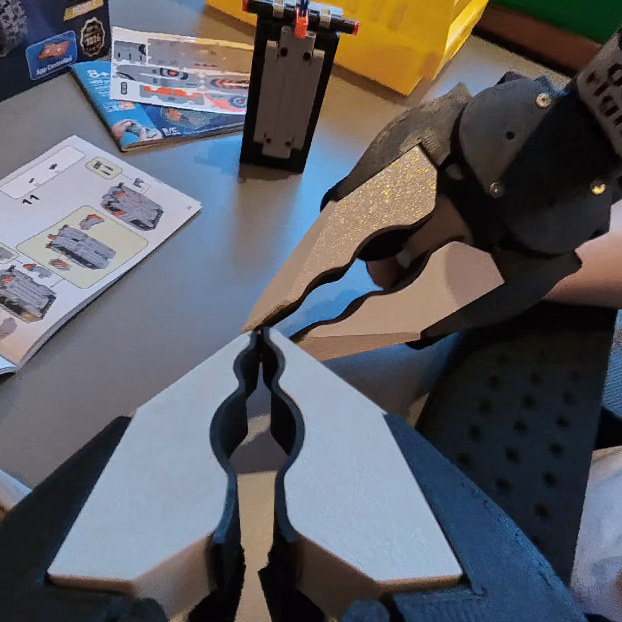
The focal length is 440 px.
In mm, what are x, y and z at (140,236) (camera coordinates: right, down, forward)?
(-125, -52, 314)

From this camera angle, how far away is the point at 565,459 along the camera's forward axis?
266 millimetres

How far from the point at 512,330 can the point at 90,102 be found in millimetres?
396

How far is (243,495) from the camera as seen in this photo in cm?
22.2

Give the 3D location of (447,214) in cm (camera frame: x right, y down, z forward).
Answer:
(5.7, -3.9, 20.6)

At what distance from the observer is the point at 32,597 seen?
0.173 feet

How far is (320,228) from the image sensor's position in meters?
0.176

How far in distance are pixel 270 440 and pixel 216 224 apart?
178mm

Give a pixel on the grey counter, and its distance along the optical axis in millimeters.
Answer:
(109, 388), 239 millimeters

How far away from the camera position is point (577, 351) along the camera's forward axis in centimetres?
32.6

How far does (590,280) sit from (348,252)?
0.220 metres

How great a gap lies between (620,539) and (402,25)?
47.7 centimetres

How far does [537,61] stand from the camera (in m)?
0.741

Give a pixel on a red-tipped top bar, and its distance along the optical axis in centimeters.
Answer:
[327, 23], 32.5 centimeters

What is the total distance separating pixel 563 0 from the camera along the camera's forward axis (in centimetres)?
68.4

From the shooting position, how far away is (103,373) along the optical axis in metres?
0.243
